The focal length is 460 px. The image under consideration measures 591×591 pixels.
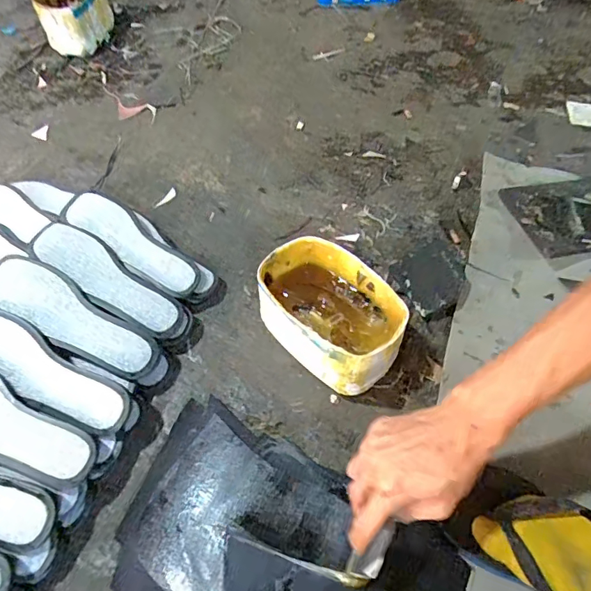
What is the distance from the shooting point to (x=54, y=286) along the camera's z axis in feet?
1.957

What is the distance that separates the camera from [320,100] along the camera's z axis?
1.000m

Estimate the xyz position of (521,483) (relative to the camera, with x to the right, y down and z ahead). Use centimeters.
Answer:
(25.7, 21.4, 51.8)

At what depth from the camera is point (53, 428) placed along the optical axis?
20.54 inches

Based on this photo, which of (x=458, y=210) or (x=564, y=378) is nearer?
(x=564, y=378)

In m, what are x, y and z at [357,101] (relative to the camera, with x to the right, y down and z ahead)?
(0.137, -0.426, 1.001)

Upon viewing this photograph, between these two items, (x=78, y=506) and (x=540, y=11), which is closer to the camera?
(x=78, y=506)

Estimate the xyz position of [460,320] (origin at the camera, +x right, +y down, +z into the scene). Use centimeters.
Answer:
(23.6, 3.5, 65.2)

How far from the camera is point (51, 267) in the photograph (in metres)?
0.612

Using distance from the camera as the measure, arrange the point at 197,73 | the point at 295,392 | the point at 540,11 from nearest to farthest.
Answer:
the point at 295,392 < the point at 197,73 < the point at 540,11

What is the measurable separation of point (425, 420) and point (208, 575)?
0.269m

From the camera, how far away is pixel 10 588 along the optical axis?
462mm

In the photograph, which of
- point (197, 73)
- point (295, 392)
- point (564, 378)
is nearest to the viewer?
point (564, 378)

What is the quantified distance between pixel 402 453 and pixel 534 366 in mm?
134

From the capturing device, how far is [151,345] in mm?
600

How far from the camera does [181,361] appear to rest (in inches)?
25.22

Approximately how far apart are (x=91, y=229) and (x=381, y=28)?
949mm

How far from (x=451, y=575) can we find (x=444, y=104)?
90.8cm

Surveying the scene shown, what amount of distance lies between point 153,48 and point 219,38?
0.165 m

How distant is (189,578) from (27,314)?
365 millimetres

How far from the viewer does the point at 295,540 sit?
1.571 ft

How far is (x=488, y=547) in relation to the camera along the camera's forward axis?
0.479m

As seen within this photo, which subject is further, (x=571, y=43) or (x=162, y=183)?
(x=571, y=43)
